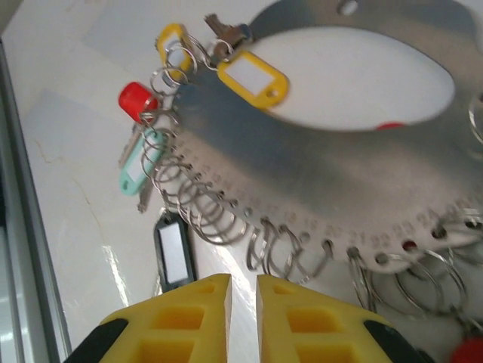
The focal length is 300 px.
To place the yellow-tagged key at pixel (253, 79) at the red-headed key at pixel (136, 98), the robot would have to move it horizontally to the left in the image.
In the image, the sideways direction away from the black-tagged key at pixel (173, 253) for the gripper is right.
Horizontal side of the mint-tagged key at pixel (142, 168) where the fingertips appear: right
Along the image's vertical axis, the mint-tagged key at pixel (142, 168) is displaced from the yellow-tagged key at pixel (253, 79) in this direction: down.
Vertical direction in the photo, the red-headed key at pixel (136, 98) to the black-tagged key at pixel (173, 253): down.
